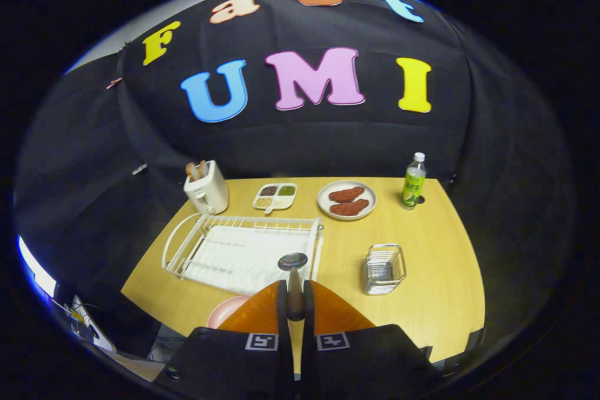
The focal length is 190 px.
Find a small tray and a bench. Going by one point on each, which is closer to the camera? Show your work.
Small tray: pixel (275, 197), depth ~ 71.9 cm
Bench: pixel (434, 281), depth ~ 34.4 cm
Depths: 34.4 < 71.9
Answer: bench
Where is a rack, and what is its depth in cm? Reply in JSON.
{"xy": [242, 251], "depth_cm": 51.9}
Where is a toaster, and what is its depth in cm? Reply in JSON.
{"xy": [207, 189], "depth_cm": 60.7}
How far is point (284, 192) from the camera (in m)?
0.729
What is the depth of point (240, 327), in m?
0.075
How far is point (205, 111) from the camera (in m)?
0.701
